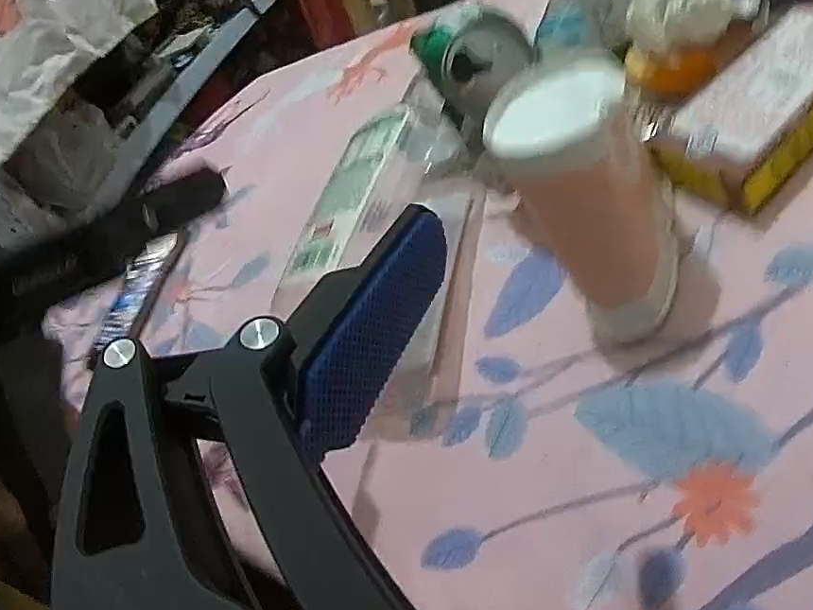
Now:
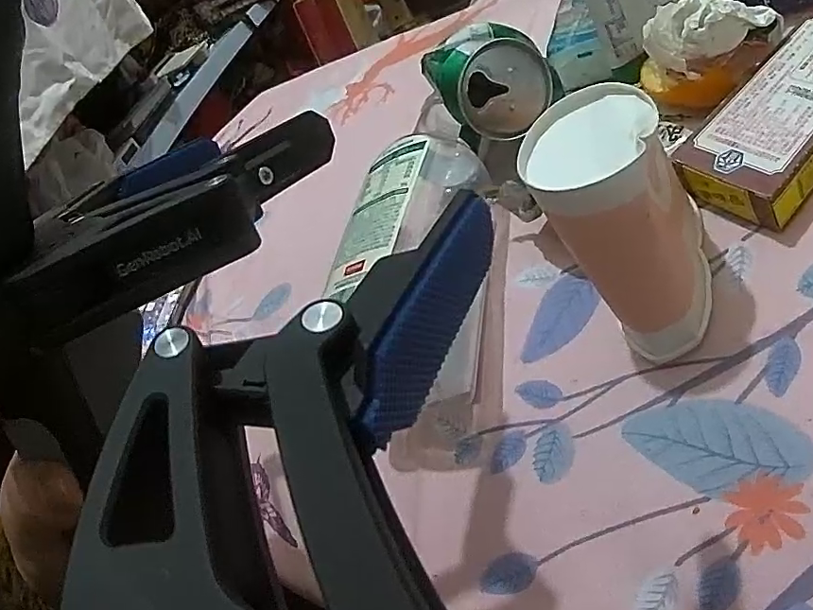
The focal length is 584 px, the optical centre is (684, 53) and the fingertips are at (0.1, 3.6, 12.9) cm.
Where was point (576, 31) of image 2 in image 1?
[565, 16]
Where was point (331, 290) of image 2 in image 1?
[300, 247]
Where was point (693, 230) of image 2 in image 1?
[663, 209]
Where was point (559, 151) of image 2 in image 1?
[526, 120]
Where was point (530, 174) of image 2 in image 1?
[496, 142]
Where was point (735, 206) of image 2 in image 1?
[707, 188]
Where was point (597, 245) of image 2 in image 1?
[562, 217]
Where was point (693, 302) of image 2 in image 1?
[655, 280]
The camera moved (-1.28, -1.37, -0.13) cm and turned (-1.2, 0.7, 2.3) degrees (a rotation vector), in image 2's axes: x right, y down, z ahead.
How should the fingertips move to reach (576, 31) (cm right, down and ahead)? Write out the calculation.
Match in image 1: (565, 16)
Lens distortion: small
Corrected for the turn = (565, 16) rotated by (1.2, -0.7, -2.3) degrees = (556, 9)
Parallax in y = 9 - 31 = -22 px
Pixels from centre = 9 - 53 = -44 px
Depth = (focal length * move down - pixels from centre * move ahead) / parallax = (584 * (-1.37) - (-44) * (-0.13)) / (-22) = (-800.08 - 5.72) / (-22) = -805.8 / (-22) = 36.6 cm
Right of the camera = (x - centre x) * depth / focal length = (576 - 684) * 36.6 / 584 = -6.8 cm
Down from the camera = (y - centre y) * depth / focal length = (31 - 53) * 36.6 / 584 = -1.4 cm
From the fingertips = (right, down, depth) - fingertips = (-6.8, -1.4, 36.6) - (0.1, 3.6, 12.9) = (-6.9, -5.0, 23.7) cm
Would closing now pinch that exact spot? no
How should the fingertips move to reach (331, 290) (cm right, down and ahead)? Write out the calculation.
Match in image 1: (300, 247)
Lens distortion: too large to triangulate
Depth by eye: about 19.3 cm
Right of the camera: about -14.5 cm
Down from the camera: about 9.7 cm
From the fingertips = (right, down, depth) - fingertips = (-14.5, 9.7, 19.3) - (0.1, 3.6, 12.9) = (-14.6, 6.1, 6.4) cm
Would closing now pinch that exact spot? no
